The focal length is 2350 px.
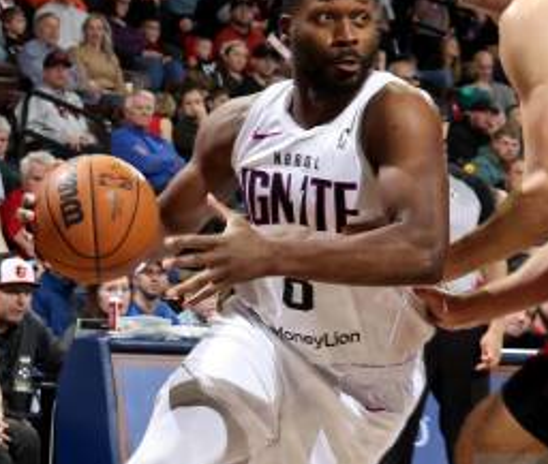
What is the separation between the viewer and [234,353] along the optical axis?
5710mm

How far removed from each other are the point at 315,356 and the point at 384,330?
0.19 metres

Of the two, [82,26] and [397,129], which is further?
[82,26]

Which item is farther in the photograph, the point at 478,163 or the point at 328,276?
the point at 478,163

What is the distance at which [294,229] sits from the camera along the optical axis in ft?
18.4

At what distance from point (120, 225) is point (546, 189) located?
1.20 meters

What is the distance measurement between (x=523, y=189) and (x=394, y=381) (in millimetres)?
957

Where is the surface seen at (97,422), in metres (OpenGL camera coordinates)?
(-0.90, -0.98, -12.05)

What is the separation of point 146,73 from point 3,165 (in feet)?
13.3

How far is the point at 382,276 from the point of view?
5284mm

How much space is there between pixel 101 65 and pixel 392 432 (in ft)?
42.0

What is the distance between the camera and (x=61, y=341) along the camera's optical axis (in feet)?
42.2

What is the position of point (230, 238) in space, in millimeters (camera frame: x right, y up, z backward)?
(-92, -14, -4924)

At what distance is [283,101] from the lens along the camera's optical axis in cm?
596

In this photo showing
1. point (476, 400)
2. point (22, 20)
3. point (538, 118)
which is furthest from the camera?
point (22, 20)

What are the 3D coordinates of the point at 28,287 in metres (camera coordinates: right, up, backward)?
(-1.30, -0.30, -12.58)

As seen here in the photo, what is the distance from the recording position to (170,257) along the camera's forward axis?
5.08m

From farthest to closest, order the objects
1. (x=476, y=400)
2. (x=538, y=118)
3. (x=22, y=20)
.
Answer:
(x=22, y=20), (x=476, y=400), (x=538, y=118)

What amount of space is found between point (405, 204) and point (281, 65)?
1446 cm

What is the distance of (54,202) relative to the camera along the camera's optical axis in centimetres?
593

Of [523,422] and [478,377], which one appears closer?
[523,422]

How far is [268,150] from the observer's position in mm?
5862

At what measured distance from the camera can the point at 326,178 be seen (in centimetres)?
574
